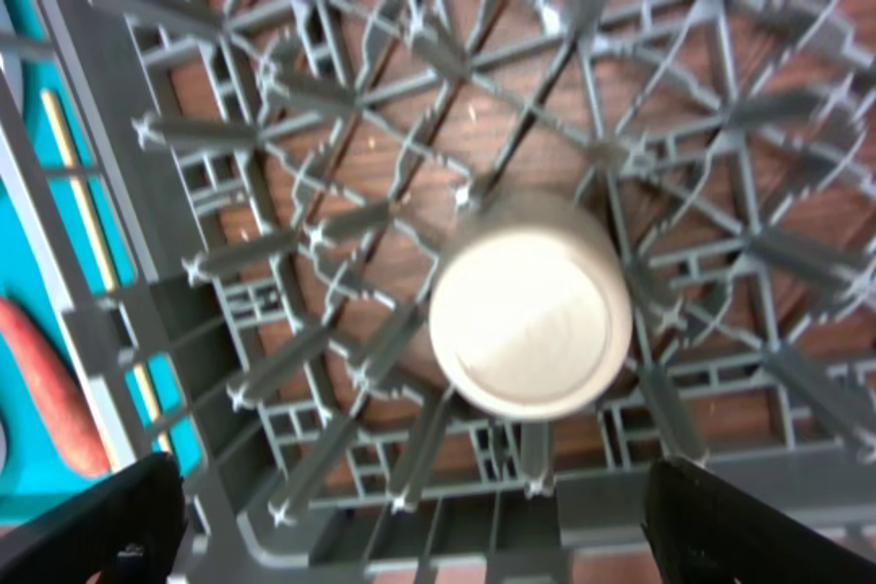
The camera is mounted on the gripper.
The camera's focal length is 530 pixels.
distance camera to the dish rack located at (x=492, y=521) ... 25.6 centimeters.
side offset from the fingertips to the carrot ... 22.0 centimeters to the left.
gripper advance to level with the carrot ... 19.1 centimeters.
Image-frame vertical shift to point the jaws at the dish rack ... Down.
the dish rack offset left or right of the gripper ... 3.8 centimeters to the right.
